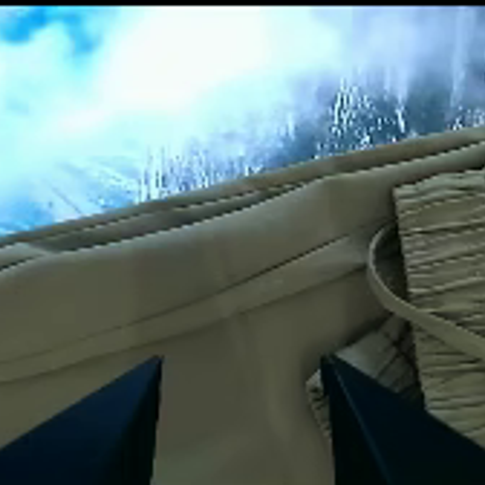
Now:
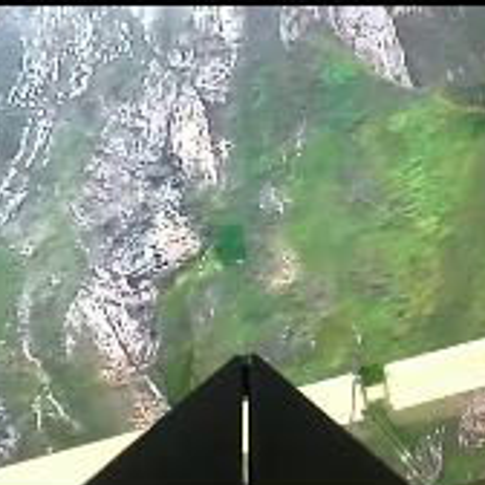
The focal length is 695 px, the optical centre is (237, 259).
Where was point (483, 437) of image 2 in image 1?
out of view
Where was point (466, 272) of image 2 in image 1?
out of view
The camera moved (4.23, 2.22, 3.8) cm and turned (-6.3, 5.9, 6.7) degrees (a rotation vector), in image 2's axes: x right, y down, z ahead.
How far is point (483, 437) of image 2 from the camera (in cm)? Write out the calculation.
Match in image 1: out of view, so can't triangulate
Depth by eye ≈ 41.1 cm
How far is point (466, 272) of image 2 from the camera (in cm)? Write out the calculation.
Match in image 1: out of view, so can't triangulate
Depth by eye ≈ 39.6 cm
